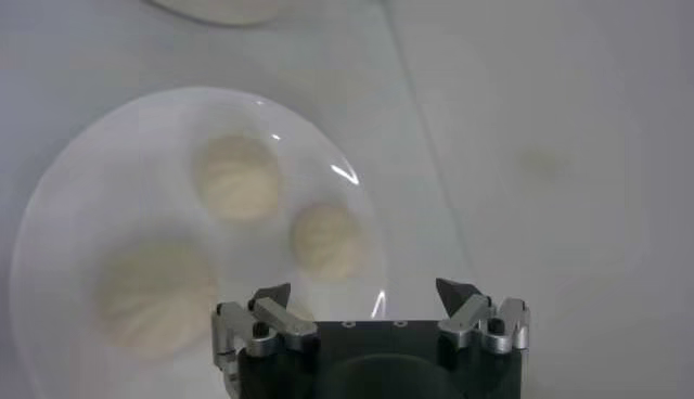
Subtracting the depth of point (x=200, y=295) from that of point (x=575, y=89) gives 14.2 centimeters.
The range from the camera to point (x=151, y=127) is 28.6 centimeters.
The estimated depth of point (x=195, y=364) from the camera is 27.5 centimeters.
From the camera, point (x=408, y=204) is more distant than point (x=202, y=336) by 20.7 centimeters.
